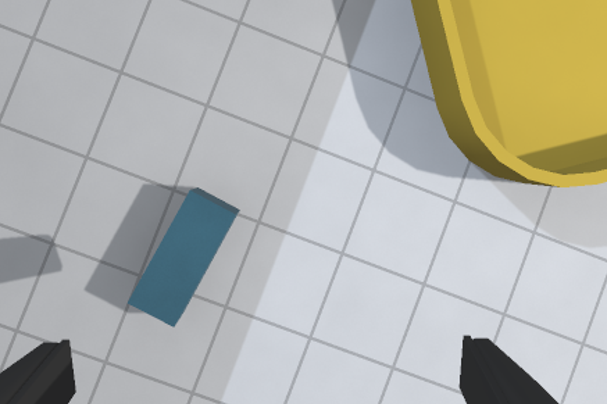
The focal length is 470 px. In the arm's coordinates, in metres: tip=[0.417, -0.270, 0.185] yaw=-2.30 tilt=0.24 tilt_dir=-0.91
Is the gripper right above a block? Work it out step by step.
Block: pixel (184, 256)
Where the gripper would land: (277, 264)
Gap right in the image ≈ -0.041 m
Gap up in the image ≈ 0.009 m
Image right, in the arm's axes = (cos(yaw), sin(yaw)) = (cos(-2.30), sin(-2.30)) = (-0.666, -0.746)
Image up, in the arm's axes = (-sin(yaw), cos(yaw)) = (0.746, -0.666)
Move = gap right × image right + gap up × image up = -0.041 × (-0.666, -0.746) + 0.009 × (0.746, -0.666) = (0.034, 0.025) m
Target = tip + move = (0.417, -0.270) + (0.034, 0.025) = (0.451, -0.245) m
Distance to move = √(0.034² + 0.025²) = 0.042 m
Lined up (within 0.02 m)? 0.042 ≥ 0.02, so no
